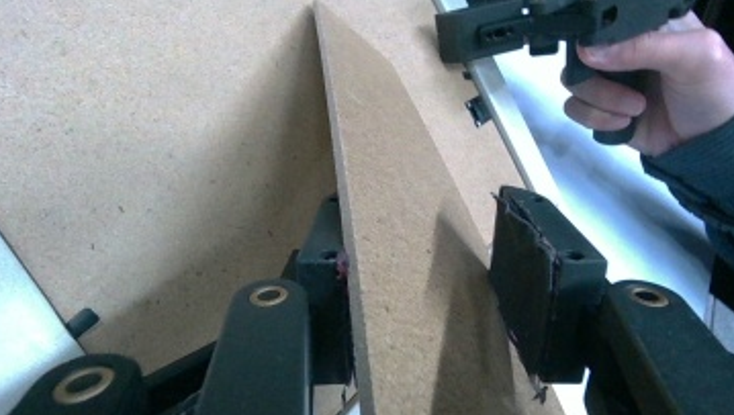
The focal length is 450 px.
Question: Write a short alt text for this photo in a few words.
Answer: Black gripper jaws around a brown board

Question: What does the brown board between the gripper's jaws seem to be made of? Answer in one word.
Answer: Fiberboard

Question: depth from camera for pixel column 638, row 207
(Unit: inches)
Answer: 13.2in

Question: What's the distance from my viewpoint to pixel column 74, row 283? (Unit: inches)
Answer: 4.1in

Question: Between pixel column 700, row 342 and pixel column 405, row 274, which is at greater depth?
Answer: pixel column 405, row 274

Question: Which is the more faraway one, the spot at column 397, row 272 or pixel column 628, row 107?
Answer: pixel column 628, row 107

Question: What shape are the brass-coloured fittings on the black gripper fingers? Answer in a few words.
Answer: Round rings

